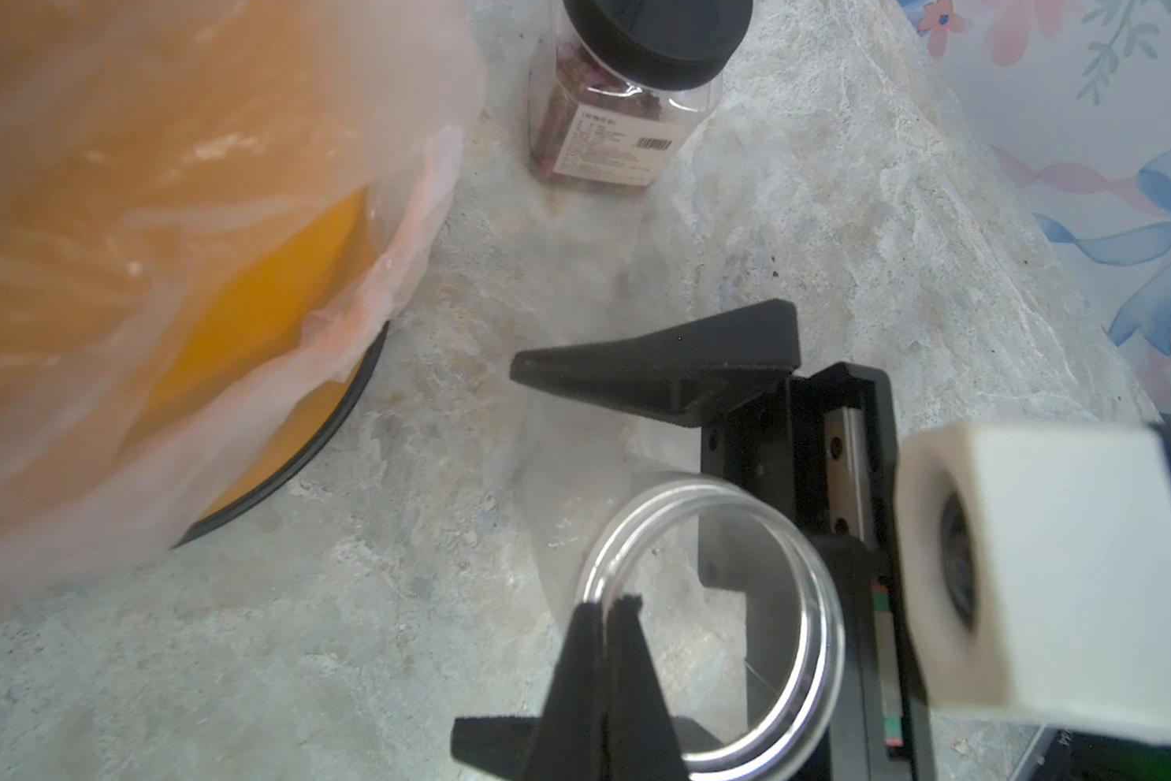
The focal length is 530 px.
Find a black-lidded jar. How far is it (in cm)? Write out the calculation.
Location: (649, 24)
Edges: (551, 19), (723, 68)
Apparent size = sqrt((723 - 551)**2 + (68 - 19)**2) = 179 px
Actual size ~ 7.7 cm
Distance from the camera = focal length * actual size / apparent size = 530 * 7.7 / 179 = 22.8 cm
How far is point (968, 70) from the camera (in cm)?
48.9
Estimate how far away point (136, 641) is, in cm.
20.7
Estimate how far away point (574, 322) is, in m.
0.296
